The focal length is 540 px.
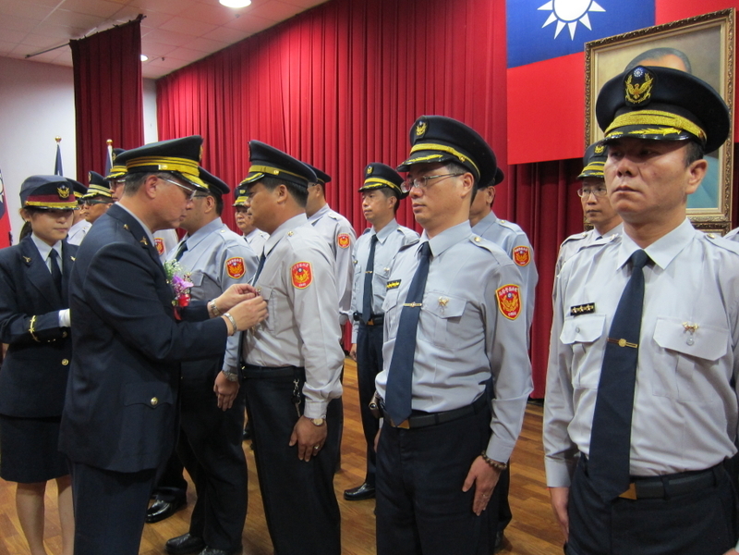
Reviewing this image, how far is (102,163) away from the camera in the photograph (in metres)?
6.88

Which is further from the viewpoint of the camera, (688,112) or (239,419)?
(239,419)

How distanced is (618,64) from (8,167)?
8.15m

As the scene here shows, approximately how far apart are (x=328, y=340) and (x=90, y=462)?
783mm

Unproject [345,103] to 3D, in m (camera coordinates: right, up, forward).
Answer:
(-0.27, 1.93, 6.02)

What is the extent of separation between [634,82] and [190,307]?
1615mm

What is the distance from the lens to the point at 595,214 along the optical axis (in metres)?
2.78

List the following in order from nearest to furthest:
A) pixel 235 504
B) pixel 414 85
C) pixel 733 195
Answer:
pixel 235 504
pixel 733 195
pixel 414 85

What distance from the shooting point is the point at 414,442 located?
1.49 metres

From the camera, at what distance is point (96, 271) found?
1.53 meters

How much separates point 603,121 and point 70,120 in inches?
355

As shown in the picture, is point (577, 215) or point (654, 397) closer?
point (654, 397)

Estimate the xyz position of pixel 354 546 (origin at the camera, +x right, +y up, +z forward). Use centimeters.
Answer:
(-7, -120, 243)

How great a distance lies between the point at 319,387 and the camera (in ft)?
5.92

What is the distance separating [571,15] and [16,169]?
781cm

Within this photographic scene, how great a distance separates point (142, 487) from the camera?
1.61 meters

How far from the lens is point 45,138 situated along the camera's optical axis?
26.9 feet

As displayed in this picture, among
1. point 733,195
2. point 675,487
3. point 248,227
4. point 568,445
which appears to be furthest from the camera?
point 248,227

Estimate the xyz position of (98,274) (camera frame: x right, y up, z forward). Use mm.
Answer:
(-766, 9, 1532)

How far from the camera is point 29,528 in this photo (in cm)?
212

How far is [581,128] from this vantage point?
3838 millimetres

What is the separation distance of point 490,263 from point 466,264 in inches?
2.8

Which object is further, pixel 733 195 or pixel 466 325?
pixel 733 195
